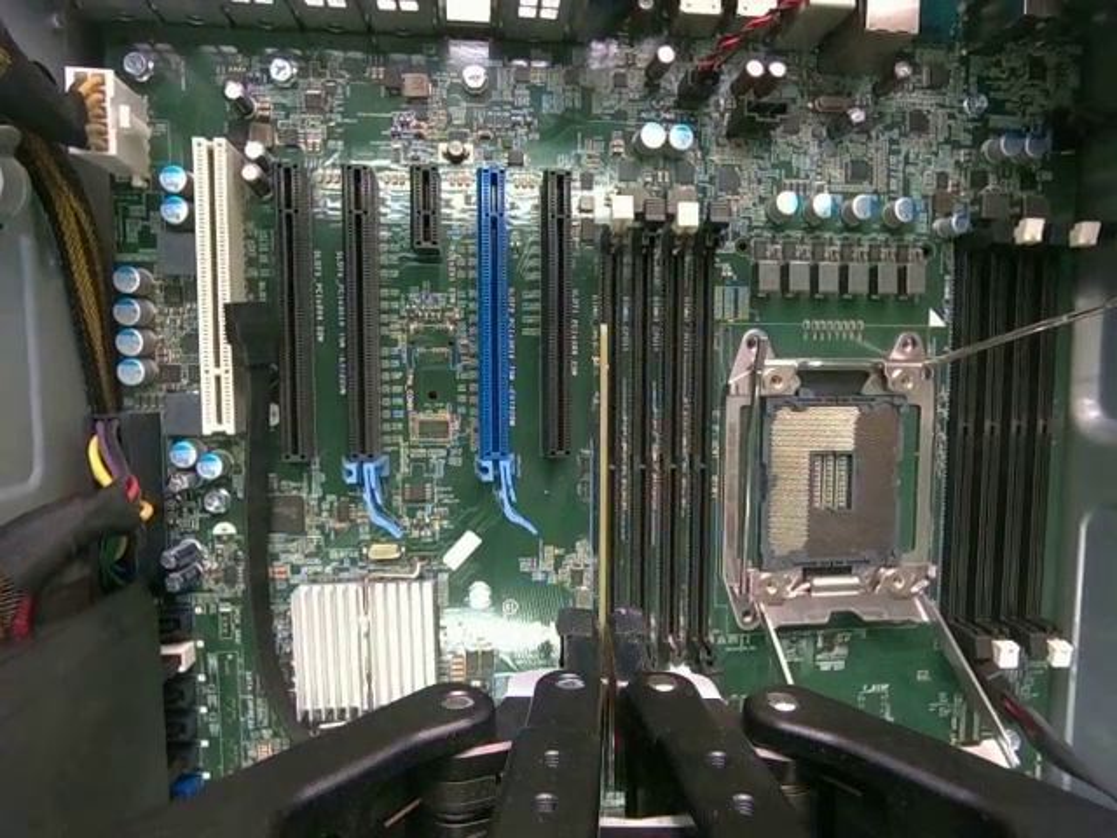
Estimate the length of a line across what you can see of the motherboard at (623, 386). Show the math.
Actual span: about 28.6 cm
Edge pixels: (127, 404), (994, 374)
Apparent span = sqrt((994 - 127)^2 + (404 - 374)^2) = 868 px
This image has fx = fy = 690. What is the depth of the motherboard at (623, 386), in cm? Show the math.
Distance from the camera = focal length * actual span / apparent span = 690 * 28.6 / 868 = 22.7 cm
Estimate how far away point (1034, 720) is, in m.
0.218
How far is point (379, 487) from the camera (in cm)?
21.2
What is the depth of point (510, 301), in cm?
22.1
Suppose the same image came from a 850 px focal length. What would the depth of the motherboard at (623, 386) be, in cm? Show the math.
Distance from the camera = focal length * actual span / apparent span = 850 * 28.6 / 868 = 28.0 cm
